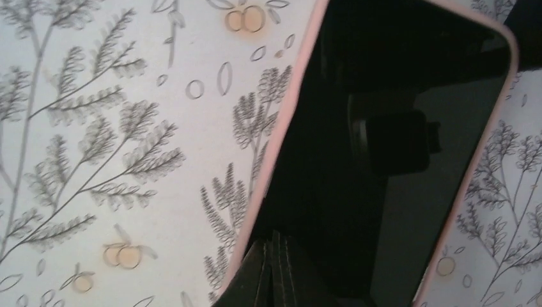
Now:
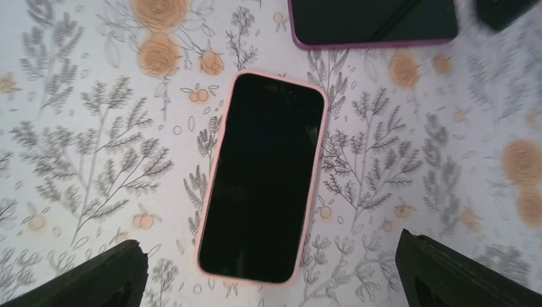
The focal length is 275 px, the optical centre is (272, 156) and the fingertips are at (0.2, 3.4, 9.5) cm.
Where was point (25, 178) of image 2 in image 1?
out of view
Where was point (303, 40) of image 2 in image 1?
out of view
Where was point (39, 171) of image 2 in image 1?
out of view
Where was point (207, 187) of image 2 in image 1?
[245, 207]
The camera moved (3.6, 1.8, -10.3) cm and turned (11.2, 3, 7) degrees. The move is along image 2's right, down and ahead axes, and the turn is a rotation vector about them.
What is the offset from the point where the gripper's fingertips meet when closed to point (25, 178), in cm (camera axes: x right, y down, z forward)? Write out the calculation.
Match in image 1: out of view, so can't triangulate
Depth by eye: about 18.4 cm
Right of the camera: about -16.7 cm
Down from the camera: about 1.5 cm
Offset = (right, down, depth) - fingertips = (-16.7, 1.5, 18.4) - (0.2, 3.4, 9.5) = (-16.9, -1.9, 8.9) cm
Between the fingers? no
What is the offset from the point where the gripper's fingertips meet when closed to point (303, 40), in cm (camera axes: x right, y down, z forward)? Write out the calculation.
Match in image 1: out of view, so can't triangulate
Depth by eye: about 21.4 cm
Right of the camera = (x - centre x) * depth / focal length = (303 - 272) * 21.4 / 275 = 2.4 cm
Down from the camera = (y - centre y) * depth / focal length = (40 - 156) * 21.4 / 275 = -9.0 cm
Offset = (right, down, depth) - fingertips = (2.4, -9.0, 21.4) - (0.2, 3.4, 9.5) = (2.2, -12.4, 11.9) cm
Between the fingers? no
